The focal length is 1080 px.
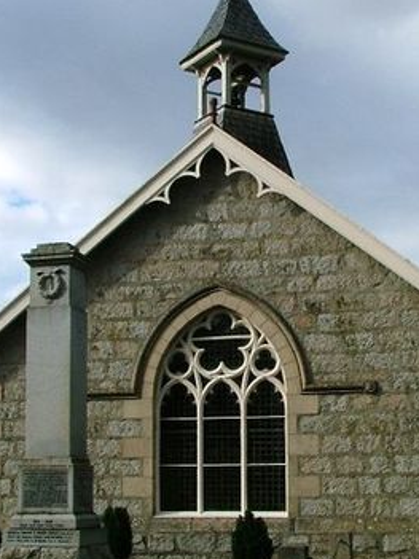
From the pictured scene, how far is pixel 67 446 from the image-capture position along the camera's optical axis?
40.2ft

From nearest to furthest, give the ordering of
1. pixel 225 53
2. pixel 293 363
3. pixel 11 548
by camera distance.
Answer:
pixel 11 548
pixel 293 363
pixel 225 53

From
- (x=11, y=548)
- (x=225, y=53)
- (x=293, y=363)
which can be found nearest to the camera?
(x=11, y=548)

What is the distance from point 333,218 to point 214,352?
2.96 metres

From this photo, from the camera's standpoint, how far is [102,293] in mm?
18564

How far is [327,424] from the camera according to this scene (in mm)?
16839

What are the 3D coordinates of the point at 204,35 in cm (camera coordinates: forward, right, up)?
(2300, -9, 508)

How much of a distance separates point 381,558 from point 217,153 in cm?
715

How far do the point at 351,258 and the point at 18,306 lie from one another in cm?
575

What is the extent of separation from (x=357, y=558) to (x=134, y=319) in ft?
17.7

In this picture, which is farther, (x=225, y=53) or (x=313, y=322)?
(x=225, y=53)

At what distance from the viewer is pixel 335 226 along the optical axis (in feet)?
56.8

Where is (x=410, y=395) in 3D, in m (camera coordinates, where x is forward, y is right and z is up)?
(16.54, 3.09, -1.79)

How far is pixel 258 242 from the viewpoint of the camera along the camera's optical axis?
17.9m

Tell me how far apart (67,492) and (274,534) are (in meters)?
5.57

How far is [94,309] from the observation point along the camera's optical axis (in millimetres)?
18569

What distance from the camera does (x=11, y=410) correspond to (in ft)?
61.4

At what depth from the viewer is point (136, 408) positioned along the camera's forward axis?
17.8 metres

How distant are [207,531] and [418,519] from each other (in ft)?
10.9

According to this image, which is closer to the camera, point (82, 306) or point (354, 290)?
point (82, 306)

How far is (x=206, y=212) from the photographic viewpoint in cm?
1838

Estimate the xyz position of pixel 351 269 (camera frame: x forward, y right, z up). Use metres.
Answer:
(17.27, 2.26, 0.15)
